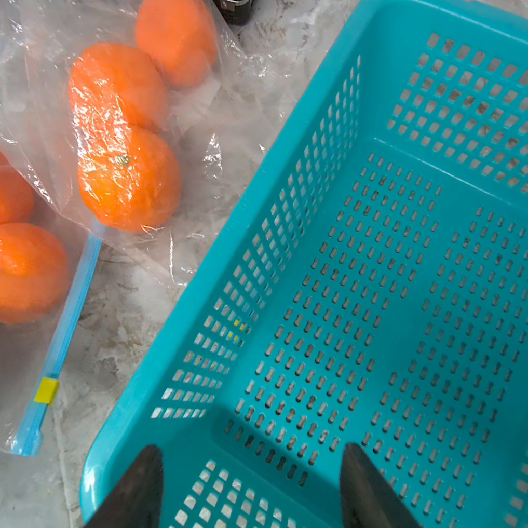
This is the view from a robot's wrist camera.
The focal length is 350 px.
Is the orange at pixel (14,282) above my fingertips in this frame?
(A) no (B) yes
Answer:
B
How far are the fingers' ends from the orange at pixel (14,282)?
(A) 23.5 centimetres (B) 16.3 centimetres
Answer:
A
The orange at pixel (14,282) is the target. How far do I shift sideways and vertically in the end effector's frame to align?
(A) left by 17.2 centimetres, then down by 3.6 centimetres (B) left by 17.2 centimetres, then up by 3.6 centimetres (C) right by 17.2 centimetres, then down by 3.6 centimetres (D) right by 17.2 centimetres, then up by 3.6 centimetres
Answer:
A
